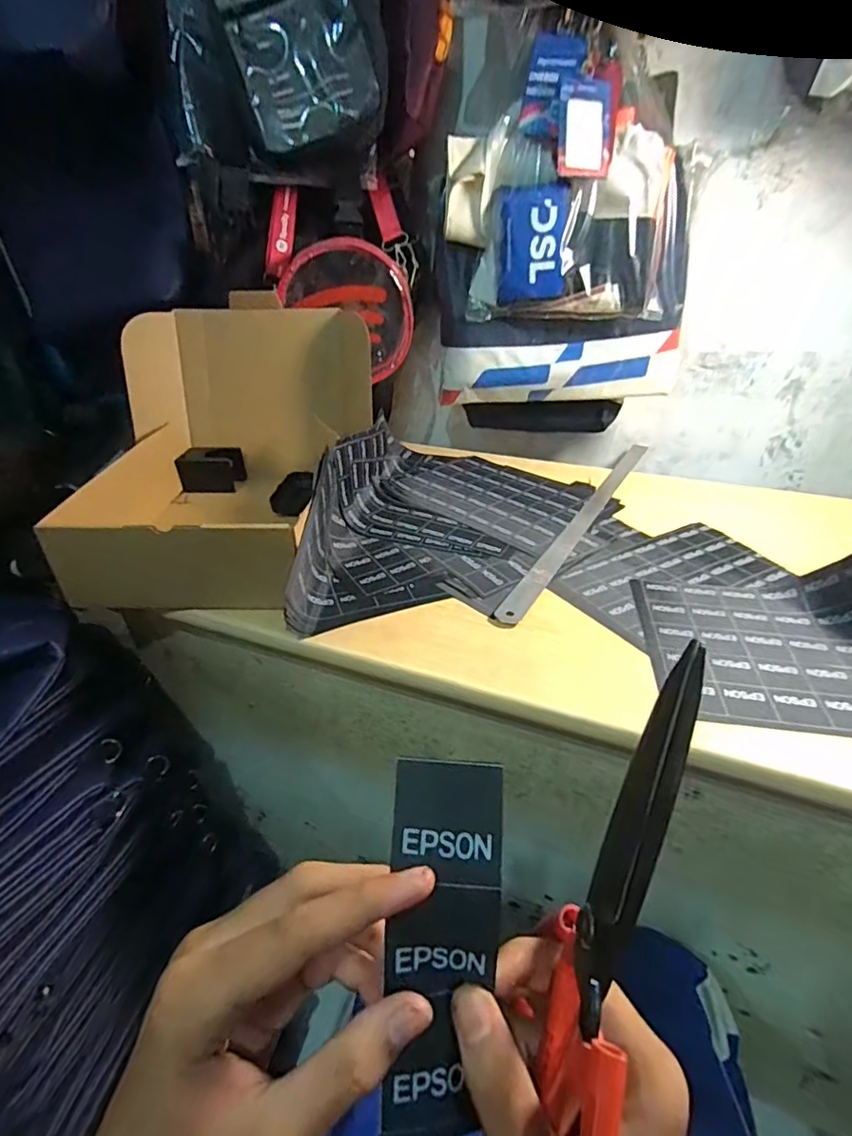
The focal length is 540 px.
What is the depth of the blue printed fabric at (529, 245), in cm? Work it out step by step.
Endpoints: (533, 187), (531, 303)
True size ~ 16.6 cm
Apparent size = sqrt((533 - 531)**2 + (303 - 187)**2) = 116 px
Distance = focal length * true size / apparent size = 540 * 16.6 / 116 = 77.3 cm
